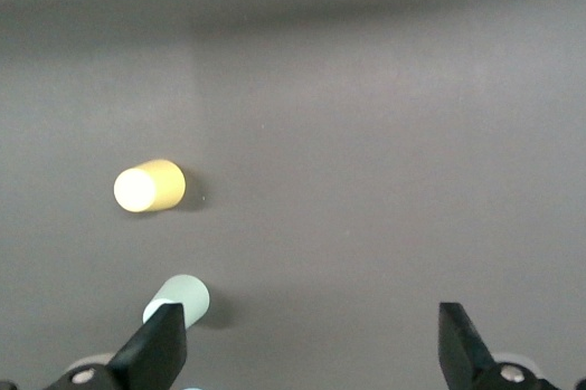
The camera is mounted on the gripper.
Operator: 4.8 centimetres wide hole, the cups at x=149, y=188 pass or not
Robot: no
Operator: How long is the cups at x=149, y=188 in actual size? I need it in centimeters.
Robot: 10.3 centimetres
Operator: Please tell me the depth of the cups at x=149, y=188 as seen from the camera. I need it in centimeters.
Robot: 57.5 centimetres
